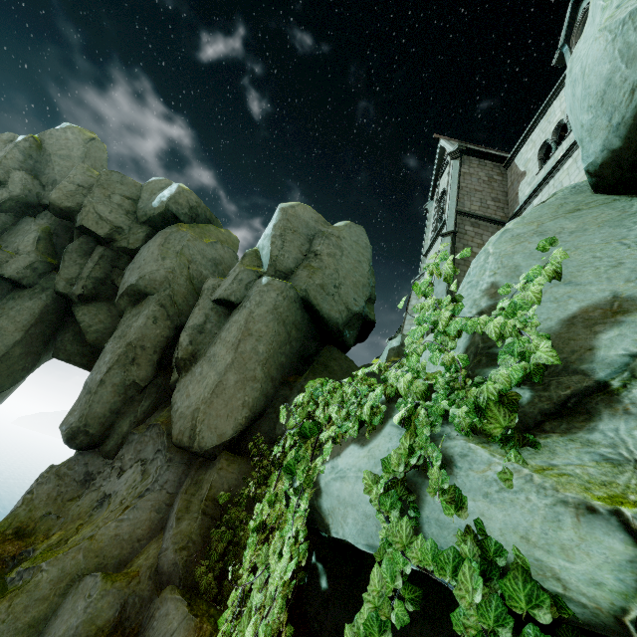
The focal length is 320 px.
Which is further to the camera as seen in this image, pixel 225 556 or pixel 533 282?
pixel 225 556

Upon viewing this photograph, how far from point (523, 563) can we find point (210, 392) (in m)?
7.20

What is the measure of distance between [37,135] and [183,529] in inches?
692

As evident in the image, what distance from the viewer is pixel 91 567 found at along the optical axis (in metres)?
6.16

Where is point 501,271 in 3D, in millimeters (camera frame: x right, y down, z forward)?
(1626, -421, 2836)

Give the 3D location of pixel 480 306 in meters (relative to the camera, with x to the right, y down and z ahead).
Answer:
(1.43, -0.11, 2.81)

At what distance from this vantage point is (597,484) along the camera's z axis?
146cm

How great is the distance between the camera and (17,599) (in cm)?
572

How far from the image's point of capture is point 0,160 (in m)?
12.7

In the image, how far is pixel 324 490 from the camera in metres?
2.98

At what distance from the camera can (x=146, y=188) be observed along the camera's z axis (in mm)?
12508

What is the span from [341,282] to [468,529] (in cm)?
912

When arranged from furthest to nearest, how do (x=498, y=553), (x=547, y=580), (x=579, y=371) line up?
(x=579, y=371), (x=498, y=553), (x=547, y=580)

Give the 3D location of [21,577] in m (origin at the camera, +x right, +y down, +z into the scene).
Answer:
(-5.79, 5.05, 6.20)

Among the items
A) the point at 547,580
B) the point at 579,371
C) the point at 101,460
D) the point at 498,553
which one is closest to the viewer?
the point at 547,580

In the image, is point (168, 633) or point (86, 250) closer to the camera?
point (168, 633)

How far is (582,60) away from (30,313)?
15408 millimetres

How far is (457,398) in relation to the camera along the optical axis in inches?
85.0

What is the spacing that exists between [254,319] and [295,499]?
17.9 feet

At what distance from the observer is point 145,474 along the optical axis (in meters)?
7.79

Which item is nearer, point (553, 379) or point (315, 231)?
point (553, 379)

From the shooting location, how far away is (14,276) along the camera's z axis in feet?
36.8

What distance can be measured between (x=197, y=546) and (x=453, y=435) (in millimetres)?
5987
